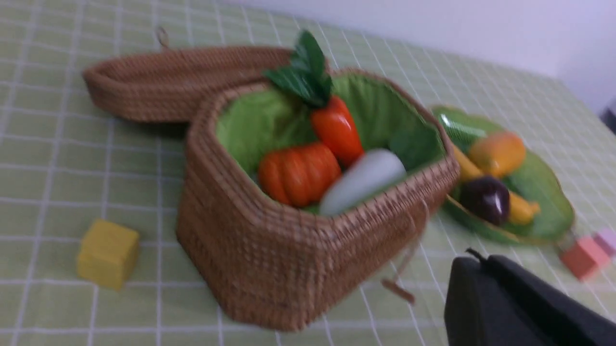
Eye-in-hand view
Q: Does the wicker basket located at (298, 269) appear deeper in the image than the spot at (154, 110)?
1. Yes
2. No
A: 2. No
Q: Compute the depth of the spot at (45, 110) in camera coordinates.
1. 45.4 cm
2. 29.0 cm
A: 1. 45.4 cm
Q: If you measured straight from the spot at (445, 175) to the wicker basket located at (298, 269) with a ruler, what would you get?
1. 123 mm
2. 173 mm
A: 2. 173 mm
